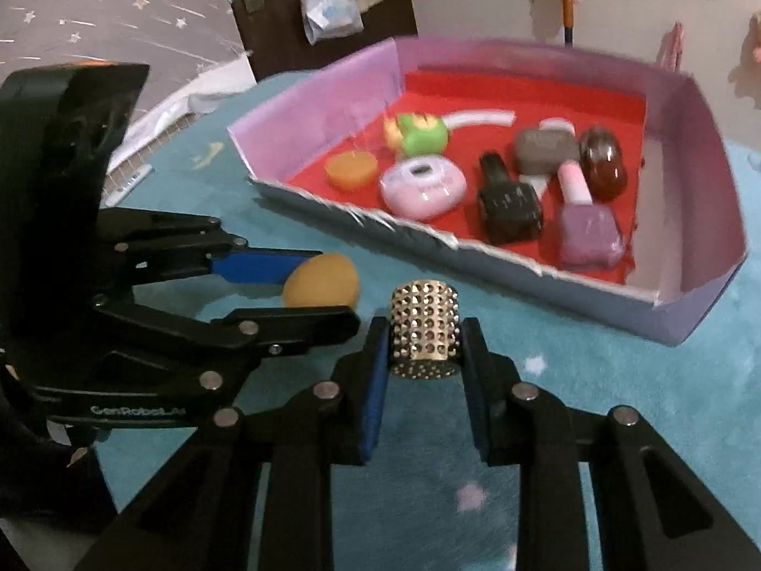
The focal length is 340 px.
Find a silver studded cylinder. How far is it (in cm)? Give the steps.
Pixel: (423, 306)
Endpoints: (391, 329), (459, 329)
Size in pixels = 459 - 391 = 68 px
Actual size ≈ 2.3 cm
Depth = focal length × actual size / size in pixels = 340 × 2.3 / 68 = 11.5 cm
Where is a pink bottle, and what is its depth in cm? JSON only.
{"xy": [592, 244], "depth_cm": 15.3}
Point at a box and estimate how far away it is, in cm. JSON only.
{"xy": [690, 241], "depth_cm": 15.0}
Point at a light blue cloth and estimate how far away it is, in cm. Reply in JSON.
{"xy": [411, 510], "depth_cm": 10.1}
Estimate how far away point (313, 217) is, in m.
0.232
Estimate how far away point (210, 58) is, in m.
0.611
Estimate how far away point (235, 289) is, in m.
0.198
